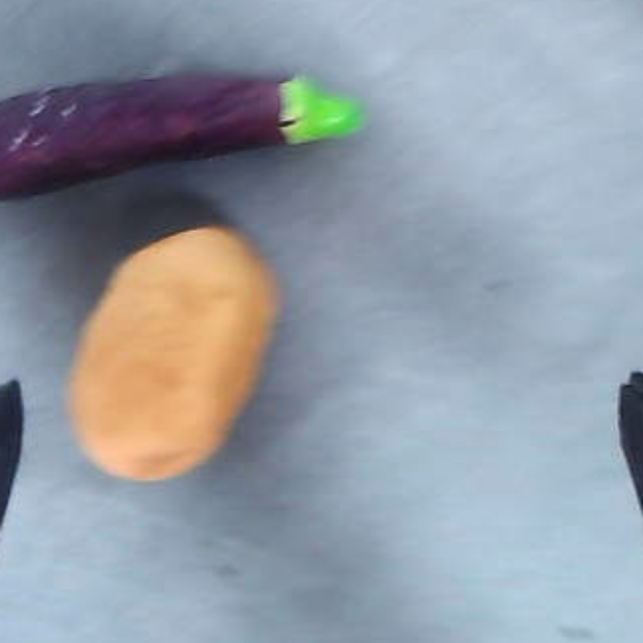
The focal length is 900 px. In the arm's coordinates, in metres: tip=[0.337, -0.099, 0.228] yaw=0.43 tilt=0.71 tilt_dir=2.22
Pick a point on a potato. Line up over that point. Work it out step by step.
Potato: at (173, 354)
Spot straight below the gripper: (432, 484)
Error right in the image ≈ -0.081 m
Error up in the image ≈ 0.040 m
Image right, in the arm's axes = (cos(yaw), sin(yaw)) = (cos(0.43), sin(0.43)) = (0.909, 0.417)
Image up, in the arm's axes = (-sin(yaw), cos(yaw)) = (-0.417, 0.909)
Move = error right * image right + error up * image up = -0.081 * (0.909, 0.417) + 0.040 * (-0.417, 0.909) = (-0.090, 0.003) m
Target = tip + move = (0.337, -0.099) + (-0.090, 0.003) = (0.247, -0.096) m
Distance to move = sqrt((-0.090)^2 + 0.003^2) = 0.090 m
Lined up already (within 0.02 m)? 0.090 >= 0.02, so no
